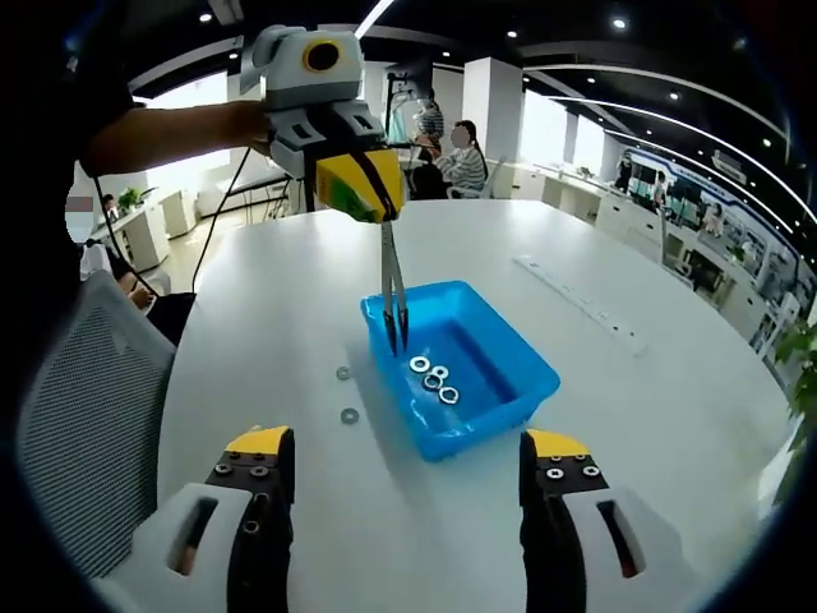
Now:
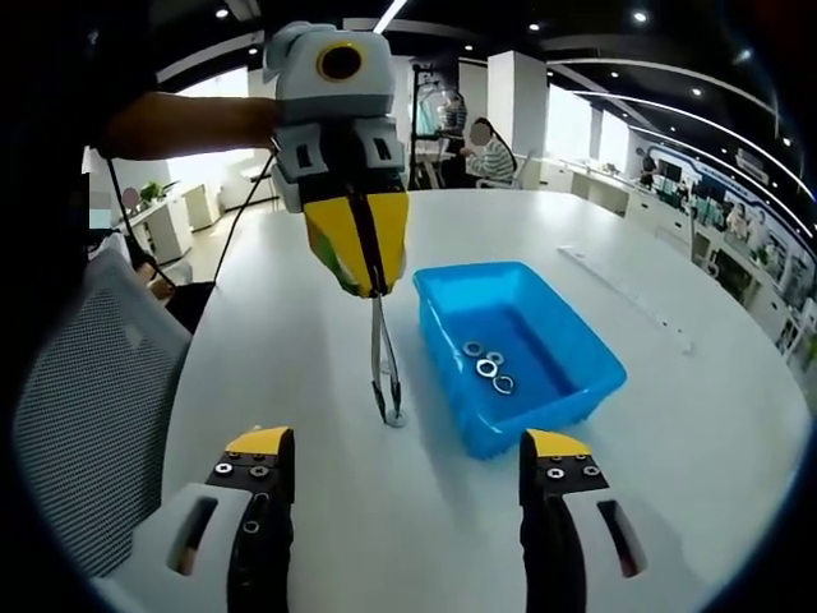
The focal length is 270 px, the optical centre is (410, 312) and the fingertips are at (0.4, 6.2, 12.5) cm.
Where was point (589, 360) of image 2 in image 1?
[525, 370]
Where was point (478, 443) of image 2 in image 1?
[428, 450]
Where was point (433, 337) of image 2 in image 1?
[382, 357]
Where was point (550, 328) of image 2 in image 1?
[491, 342]
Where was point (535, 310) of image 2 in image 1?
[477, 326]
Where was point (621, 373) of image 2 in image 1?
[554, 381]
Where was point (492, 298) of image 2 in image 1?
[436, 316]
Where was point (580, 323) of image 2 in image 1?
[516, 336]
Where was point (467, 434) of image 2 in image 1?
[420, 442]
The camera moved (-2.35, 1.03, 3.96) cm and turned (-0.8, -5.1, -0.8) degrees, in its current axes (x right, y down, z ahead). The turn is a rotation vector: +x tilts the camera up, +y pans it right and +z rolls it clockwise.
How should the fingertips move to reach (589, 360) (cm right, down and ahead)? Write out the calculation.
Match in image 1: (525, 370)
Lens distortion: too large to triangulate
Depth ≈ 18.1 cm
Right of the camera ≈ 14.4 cm
Down from the camera ≈ 3.9 cm
Offset = (right, down, depth) - fingertips = (14.4, 3.9, 18.1) - (0.4, 6.2, 12.5) = (14.0, -2.3, 5.6) cm
Is that point where the fingertips would close? no
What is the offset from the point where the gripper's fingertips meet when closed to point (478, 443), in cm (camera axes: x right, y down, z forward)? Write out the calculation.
Match in image 1: (428, 450)
Lens distortion: too large to triangulate
Depth ≈ 14.6 cm
Right of the camera ≈ 4.1 cm
Down from the camera ≈ 7.9 cm
Offset = (right, down, depth) - fingertips = (4.1, 7.9, 14.6) - (0.4, 6.2, 12.5) = (3.7, 1.7, 2.1) cm
Is that point where the fingertips would close? no
